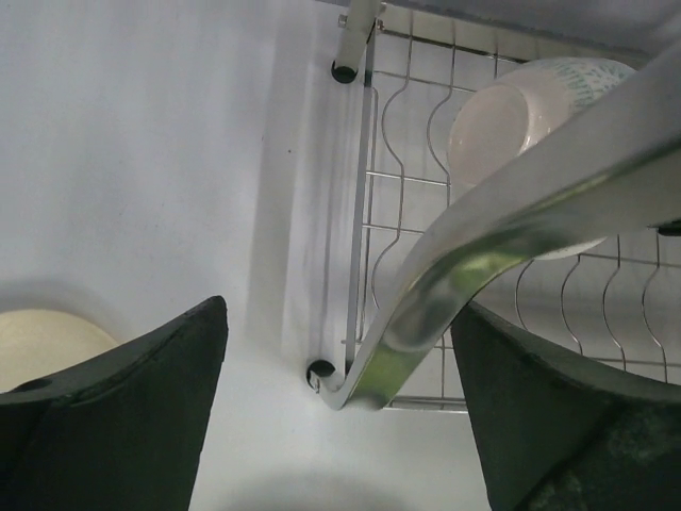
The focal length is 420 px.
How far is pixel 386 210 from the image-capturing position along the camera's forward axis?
1.185 feet

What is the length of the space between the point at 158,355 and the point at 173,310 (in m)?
0.24

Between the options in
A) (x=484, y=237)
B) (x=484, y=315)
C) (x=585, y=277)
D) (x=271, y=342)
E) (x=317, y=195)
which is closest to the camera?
(x=484, y=237)

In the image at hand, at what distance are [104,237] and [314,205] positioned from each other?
165 mm

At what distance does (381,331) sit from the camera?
0.12m

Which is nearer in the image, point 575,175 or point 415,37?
point 575,175

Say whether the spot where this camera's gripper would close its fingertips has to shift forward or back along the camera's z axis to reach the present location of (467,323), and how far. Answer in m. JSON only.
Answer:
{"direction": "back", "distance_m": 0.019}

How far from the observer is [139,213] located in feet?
1.06

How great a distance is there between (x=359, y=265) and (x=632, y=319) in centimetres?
26.9

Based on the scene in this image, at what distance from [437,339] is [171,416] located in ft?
0.24

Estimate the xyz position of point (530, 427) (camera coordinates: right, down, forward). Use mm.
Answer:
(40, 37, 88)

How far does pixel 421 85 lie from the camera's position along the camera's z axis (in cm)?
38.7

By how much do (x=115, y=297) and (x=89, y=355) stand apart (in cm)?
4.4

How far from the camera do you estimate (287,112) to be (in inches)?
14.17

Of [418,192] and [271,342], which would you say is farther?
[418,192]

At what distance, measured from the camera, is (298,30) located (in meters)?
0.38

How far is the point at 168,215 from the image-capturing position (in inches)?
12.85

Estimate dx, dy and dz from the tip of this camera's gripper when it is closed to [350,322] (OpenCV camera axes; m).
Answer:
(0.008, 0.035, 0.188)

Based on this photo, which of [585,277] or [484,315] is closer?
[484,315]

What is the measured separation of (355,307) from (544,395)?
0.862 ft

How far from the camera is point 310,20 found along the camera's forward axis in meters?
0.38

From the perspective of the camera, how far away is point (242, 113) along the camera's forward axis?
352 mm

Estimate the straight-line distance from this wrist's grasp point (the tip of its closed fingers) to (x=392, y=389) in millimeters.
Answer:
40

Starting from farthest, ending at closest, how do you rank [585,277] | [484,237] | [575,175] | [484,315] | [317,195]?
[585,277] → [317,195] → [484,315] → [484,237] → [575,175]

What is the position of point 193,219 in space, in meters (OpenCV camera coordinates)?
(-0.120, -0.029, 0.329)

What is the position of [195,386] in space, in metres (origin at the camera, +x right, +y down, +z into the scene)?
(-0.042, 0.037, 0.117)

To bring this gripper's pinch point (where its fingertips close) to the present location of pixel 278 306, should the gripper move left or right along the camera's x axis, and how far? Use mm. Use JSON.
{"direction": "left", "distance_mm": 50}
